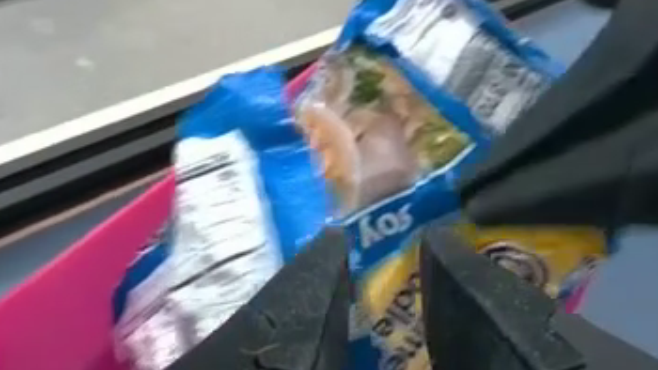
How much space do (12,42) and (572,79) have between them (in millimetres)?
1425

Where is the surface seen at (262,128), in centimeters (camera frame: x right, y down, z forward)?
(-1.9, -1.7, 17.6)

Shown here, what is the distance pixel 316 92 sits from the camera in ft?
0.632

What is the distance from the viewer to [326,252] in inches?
3.68

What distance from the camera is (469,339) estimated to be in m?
0.077

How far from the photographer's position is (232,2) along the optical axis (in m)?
1.553

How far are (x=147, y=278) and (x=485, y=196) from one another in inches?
3.46

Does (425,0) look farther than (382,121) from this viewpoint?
Yes

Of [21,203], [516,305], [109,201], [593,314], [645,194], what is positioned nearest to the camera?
[516,305]

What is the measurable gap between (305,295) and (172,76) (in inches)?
54.02

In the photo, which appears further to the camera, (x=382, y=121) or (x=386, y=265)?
(x=382, y=121)

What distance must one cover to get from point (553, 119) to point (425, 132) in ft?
0.128

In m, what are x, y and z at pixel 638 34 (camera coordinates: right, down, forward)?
(0.074, -0.036, 0.143)

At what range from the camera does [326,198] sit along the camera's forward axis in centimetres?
16.7

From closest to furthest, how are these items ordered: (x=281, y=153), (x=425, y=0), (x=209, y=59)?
(x=281, y=153) < (x=425, y=0) < (x=209, y=59)

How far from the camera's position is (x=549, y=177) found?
142 millimetres

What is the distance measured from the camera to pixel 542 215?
144mm

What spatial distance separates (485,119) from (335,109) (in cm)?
4.5

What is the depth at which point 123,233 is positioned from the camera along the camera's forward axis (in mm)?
184

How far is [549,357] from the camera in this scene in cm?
6.3

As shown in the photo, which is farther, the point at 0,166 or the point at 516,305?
the point at 0,166

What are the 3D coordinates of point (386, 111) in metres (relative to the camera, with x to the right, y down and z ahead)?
(0.017, -0.022, 0.180)
